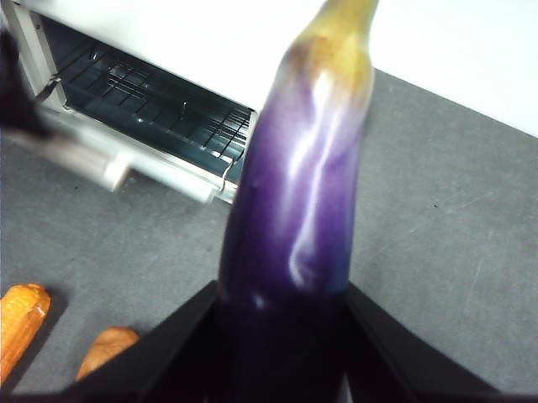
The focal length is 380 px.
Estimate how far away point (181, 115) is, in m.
0.506
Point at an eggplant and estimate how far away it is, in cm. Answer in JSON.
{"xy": [284, 272], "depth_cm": 8.1}
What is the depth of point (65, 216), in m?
0.470
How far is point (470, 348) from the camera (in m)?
0.486
